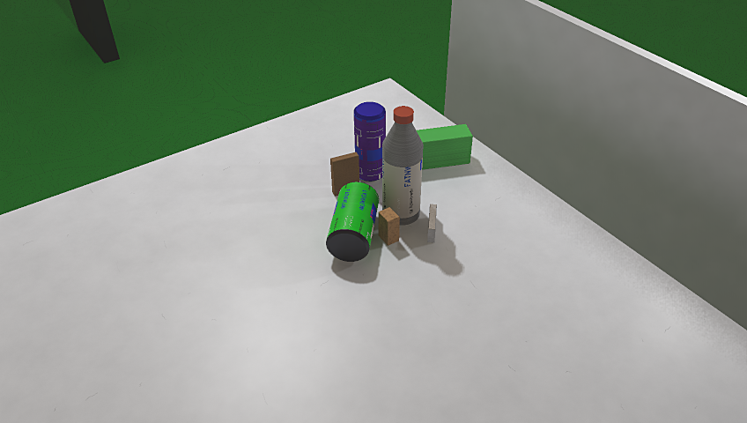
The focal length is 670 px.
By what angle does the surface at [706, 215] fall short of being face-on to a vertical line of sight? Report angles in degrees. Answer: 90 deg
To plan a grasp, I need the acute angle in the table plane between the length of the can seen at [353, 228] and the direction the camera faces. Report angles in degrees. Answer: 8 deg
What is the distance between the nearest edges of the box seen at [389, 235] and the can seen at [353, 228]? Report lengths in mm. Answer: 5 millimetres
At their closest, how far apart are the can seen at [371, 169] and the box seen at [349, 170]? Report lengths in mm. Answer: 15 millimetres
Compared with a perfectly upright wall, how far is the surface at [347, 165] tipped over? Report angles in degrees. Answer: 0 deg
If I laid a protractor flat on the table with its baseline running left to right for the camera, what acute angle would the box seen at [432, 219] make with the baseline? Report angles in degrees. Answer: 84 deg
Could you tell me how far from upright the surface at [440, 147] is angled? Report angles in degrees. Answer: 0 deg
